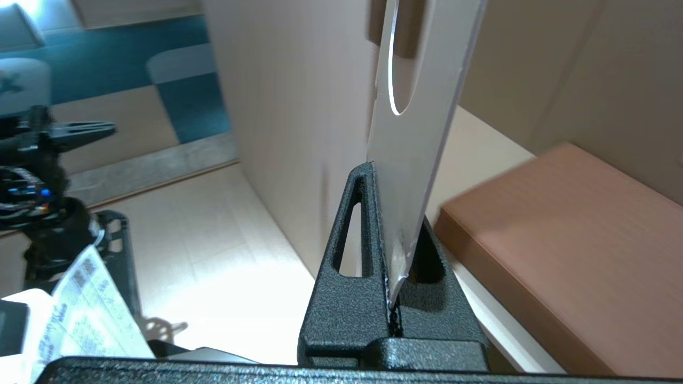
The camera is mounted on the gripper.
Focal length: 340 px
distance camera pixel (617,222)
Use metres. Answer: 0.620 m.
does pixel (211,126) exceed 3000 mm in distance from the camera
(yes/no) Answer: No.
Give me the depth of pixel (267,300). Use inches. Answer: 40.5 in.
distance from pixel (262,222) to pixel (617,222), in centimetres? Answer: 99.5 cm.
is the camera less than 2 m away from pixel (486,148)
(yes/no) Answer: Yes.
